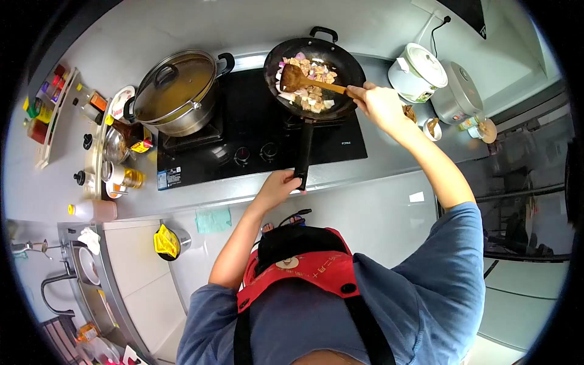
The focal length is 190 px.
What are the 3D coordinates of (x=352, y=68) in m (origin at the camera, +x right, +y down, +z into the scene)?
(0.209, -0.402, 0.540)

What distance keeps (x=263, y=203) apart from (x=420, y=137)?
0.329 metres

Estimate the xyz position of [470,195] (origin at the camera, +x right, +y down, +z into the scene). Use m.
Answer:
(0.350, 0.024, 0.242)

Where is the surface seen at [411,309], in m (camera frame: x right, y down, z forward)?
(0.149, 0.159, 0.160)

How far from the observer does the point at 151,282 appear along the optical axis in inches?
42.76

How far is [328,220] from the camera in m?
1.551

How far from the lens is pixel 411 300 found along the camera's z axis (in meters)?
0.176

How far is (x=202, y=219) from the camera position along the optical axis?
1.326 meters

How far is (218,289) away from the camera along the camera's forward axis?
31.9 cm

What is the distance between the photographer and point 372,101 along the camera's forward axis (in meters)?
0.308

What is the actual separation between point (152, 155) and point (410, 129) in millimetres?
820

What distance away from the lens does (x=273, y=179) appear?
1.304 feet

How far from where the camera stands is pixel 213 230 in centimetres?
129.3

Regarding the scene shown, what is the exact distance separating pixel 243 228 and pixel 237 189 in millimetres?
277

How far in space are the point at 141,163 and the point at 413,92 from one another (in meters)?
1.220

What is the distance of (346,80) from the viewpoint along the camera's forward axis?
57.7cm

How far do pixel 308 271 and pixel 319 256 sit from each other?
0.045 metres

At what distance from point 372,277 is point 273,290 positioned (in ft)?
0.580
